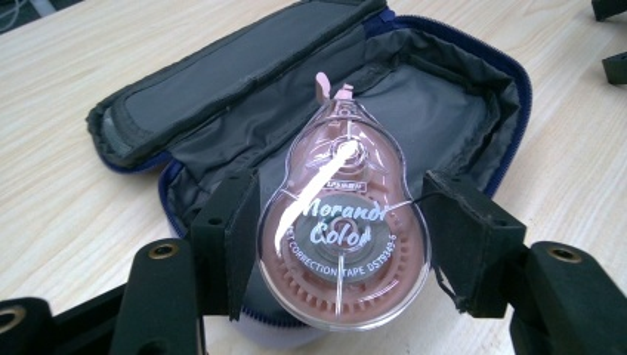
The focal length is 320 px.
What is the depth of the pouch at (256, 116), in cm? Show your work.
True size ≈ 26.5 cm
Edges: (93, 139), (528, 80)
Apparent size = √((528 − 93)² + (139 − 80)²) = 439 px
Depth = focal length × true size ÷ apparent size = 320 × 26.5 ÷ 439 = 19.3 cm
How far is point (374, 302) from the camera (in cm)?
7.3
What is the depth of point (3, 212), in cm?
19.8
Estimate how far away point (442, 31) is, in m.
0.218
